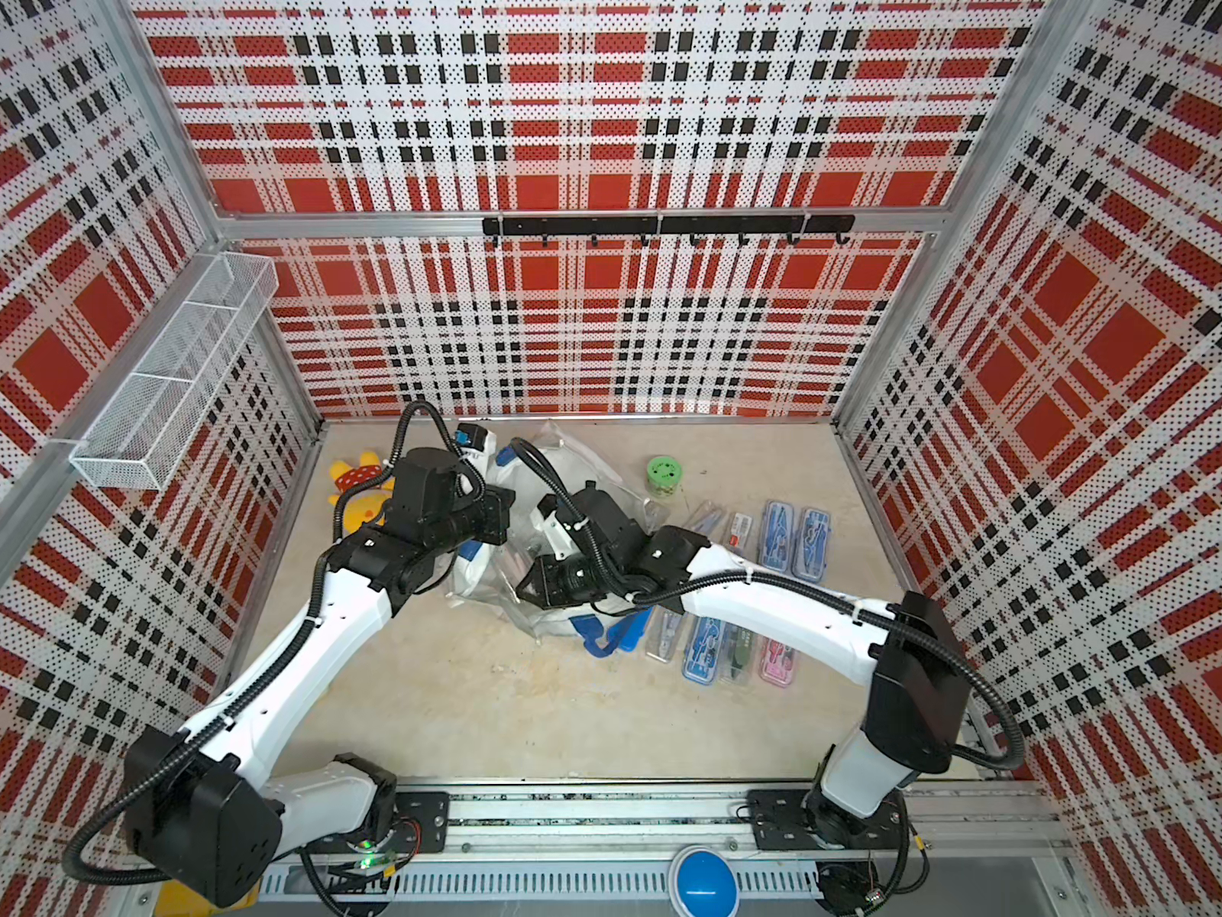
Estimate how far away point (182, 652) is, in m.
0.848
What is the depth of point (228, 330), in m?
0.779
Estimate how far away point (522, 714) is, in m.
0.846
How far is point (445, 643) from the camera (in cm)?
90.9
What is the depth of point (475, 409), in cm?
127.5
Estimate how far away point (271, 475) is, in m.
1.125
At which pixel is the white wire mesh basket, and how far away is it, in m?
(137, 439), 0.695 m
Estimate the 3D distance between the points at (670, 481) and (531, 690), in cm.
46.5
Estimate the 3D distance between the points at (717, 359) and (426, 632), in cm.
78.9
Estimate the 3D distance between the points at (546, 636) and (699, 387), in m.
0.738
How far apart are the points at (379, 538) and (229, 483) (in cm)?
57.0
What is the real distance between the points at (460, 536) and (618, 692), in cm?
39.5
